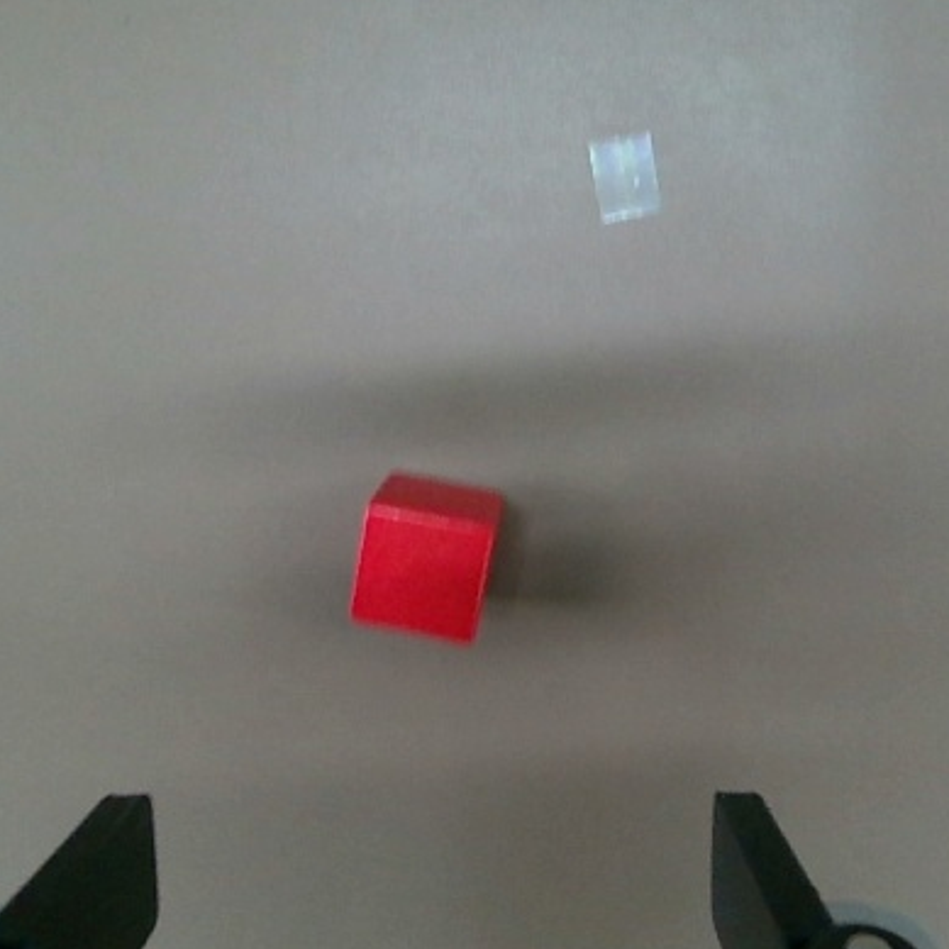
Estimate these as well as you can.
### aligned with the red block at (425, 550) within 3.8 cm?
Yep

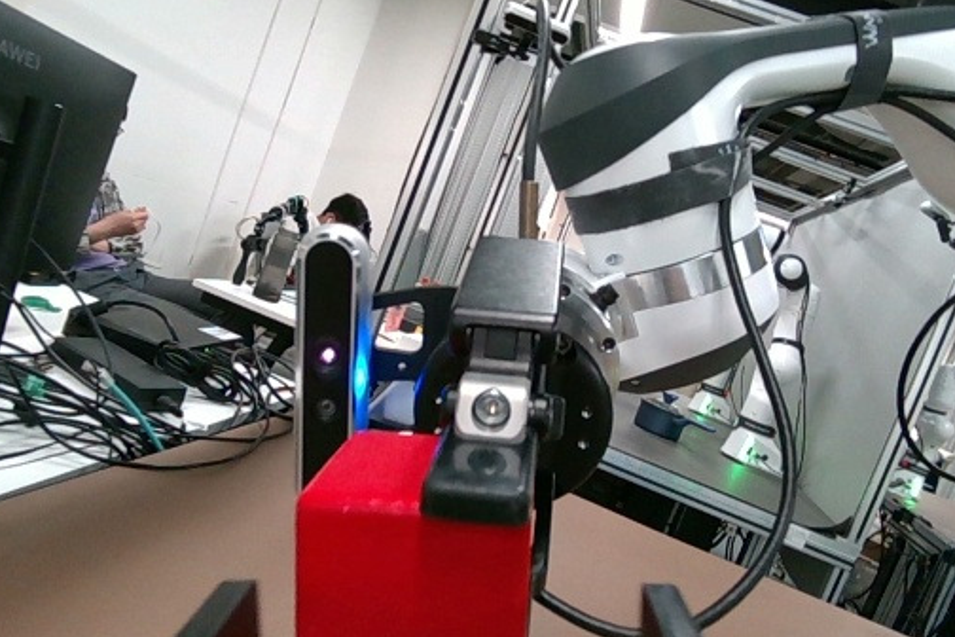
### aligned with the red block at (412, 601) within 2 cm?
Yep

